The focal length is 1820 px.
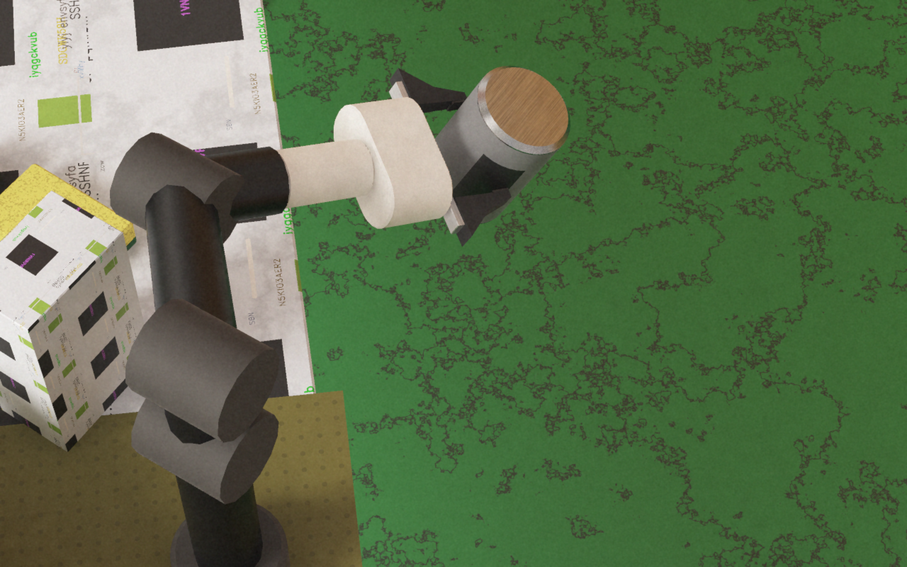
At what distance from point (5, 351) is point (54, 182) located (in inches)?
8.87

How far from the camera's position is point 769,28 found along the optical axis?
2.54 meters

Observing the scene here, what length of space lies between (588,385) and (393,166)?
100.0 cm

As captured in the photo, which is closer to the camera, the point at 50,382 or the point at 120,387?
the point at 50,382

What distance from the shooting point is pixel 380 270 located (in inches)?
90.75

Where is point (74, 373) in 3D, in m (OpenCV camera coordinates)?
(-0.264, 0.062, 1.270)

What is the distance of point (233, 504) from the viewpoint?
1.15 m

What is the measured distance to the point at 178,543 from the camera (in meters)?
1.24

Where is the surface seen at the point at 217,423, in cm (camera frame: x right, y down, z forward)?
(-13.3, 7.9, 103.1)

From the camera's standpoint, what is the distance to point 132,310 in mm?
1298

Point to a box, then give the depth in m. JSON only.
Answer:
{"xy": [64, 319], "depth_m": 1.221}

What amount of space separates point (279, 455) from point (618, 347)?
0.98 metres

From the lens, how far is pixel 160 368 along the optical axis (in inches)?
40.85

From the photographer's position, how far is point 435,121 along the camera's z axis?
2.44 meters

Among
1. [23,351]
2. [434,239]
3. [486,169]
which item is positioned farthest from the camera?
[434,239]

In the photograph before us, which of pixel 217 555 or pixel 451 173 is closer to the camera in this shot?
pixel 217 555

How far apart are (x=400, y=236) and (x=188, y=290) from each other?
1.26 m

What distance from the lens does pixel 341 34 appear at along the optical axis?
8.298 ft
